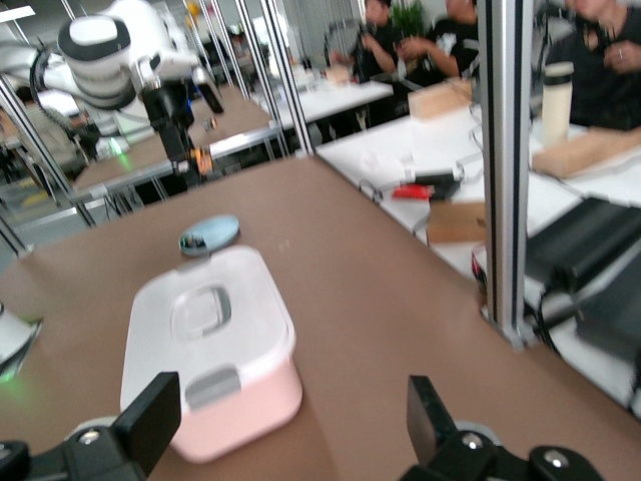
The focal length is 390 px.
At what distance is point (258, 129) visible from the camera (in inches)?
87.24

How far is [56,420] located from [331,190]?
0.896 metres

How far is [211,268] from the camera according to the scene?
70.0cm

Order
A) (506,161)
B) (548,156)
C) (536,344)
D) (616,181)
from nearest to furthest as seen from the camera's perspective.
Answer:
(506,161), (536,344), (616,181), (548,156)

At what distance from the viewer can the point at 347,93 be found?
261.1 cm

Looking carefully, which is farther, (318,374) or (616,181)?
(616,181)

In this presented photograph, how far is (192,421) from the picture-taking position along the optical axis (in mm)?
478

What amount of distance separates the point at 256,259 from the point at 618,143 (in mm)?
977

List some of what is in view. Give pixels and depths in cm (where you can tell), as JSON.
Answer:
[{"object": "blue plate", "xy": [212, 233], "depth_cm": 115.0}, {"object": "switch", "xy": [204, 156]}, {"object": "box", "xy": [210, 337], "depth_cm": 54.3}]

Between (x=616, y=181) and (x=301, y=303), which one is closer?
(x=301, y=303)

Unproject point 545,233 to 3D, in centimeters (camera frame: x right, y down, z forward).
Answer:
(40.3, -1.5, 69.7)

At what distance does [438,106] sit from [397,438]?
4.837 ft

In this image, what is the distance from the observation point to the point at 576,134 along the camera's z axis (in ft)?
3.932

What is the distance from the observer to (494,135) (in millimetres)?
460

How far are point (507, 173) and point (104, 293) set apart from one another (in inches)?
40.13

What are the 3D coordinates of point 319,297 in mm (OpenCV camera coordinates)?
(-6, 114, 807)

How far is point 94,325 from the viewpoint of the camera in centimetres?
91.9

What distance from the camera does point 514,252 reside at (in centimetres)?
52.9
